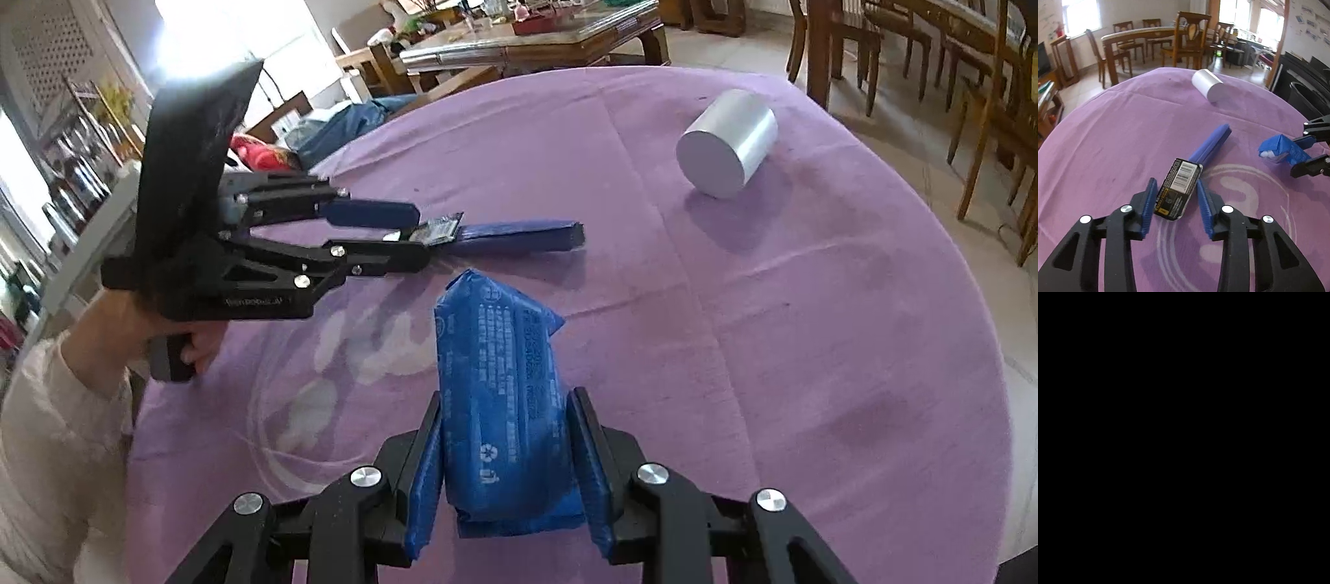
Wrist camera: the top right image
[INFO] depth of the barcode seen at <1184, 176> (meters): 0.126
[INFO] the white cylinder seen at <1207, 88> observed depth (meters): 0.216
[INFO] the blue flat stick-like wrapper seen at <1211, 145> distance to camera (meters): 0.158
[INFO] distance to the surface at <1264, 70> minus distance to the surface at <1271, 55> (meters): 0.906
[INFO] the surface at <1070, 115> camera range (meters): 0.199
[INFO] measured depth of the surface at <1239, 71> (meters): 2.334
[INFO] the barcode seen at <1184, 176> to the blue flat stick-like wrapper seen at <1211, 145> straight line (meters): 0.054
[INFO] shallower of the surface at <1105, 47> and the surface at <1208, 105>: surface at <1208, 105>
